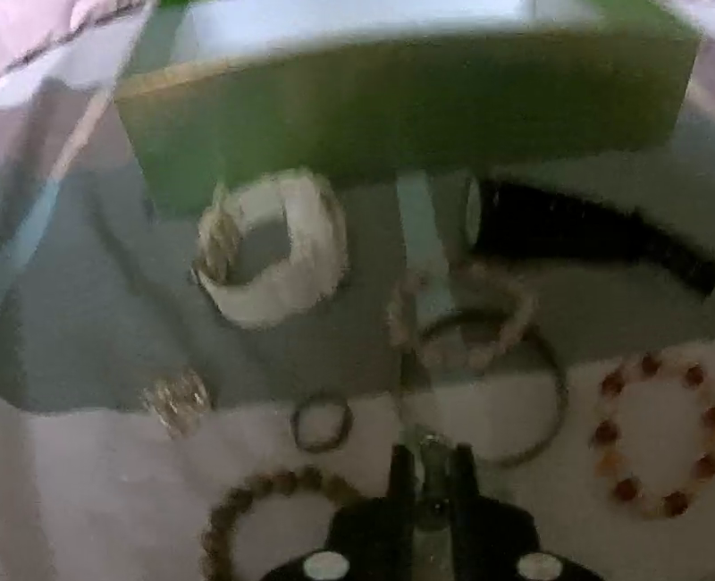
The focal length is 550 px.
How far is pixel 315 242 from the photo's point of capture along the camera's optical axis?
0.191 m

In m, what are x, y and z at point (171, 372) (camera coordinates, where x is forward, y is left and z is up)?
(0.194, 0.069, -0.029)

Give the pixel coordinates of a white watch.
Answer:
[272, 253]

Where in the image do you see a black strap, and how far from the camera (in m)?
[596,240], 0.205 m

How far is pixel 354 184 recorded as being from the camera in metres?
0.253

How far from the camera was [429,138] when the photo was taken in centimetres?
24.1

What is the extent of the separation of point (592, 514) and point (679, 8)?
488 millimetres

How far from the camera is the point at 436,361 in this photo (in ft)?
0.616

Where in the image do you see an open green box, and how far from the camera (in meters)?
(410, 120), 0.232 meters

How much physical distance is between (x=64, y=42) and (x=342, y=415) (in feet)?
1.517

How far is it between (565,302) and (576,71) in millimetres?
108

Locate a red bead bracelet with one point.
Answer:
[659,437]

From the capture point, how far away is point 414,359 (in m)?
0.189

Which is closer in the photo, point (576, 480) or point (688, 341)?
point (576, 480)

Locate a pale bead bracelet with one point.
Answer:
(473, 315)

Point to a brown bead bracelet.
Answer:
[267,521]

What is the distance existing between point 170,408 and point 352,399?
65mm

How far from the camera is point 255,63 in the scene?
0.657 feet

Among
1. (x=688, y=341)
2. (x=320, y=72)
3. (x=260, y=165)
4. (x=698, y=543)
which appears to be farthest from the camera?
(x=260, y=165)

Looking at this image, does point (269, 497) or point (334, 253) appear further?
point (334, 253)

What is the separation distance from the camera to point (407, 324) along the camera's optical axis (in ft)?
0.653

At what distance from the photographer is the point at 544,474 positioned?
0.515 ft

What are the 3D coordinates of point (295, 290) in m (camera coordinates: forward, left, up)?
(0.195, 0.022, 0.000)
